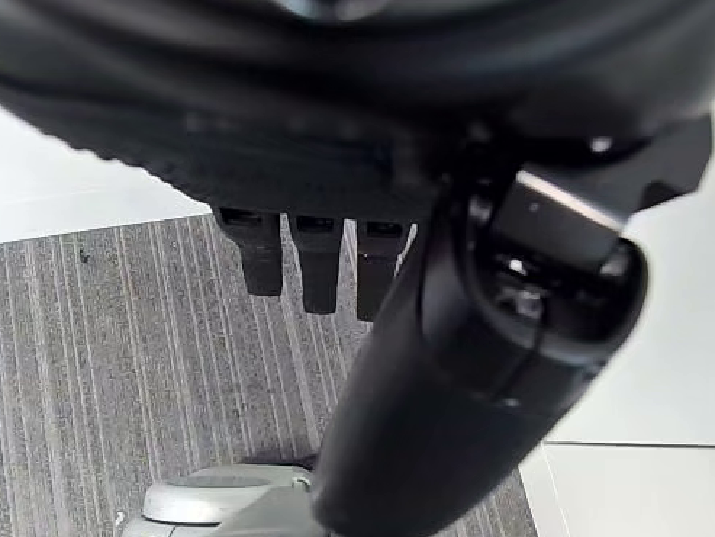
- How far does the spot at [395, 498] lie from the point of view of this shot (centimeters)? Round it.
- 7 centimeters
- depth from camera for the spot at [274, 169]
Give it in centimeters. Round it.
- 7 centimeters
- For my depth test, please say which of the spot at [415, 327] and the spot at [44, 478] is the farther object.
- the spot at [44, 478]
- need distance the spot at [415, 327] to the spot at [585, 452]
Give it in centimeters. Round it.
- 47 centimeters
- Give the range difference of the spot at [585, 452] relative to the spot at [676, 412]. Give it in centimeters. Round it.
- 13 centimeters
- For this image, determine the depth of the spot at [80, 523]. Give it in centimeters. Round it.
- 56 centimeters
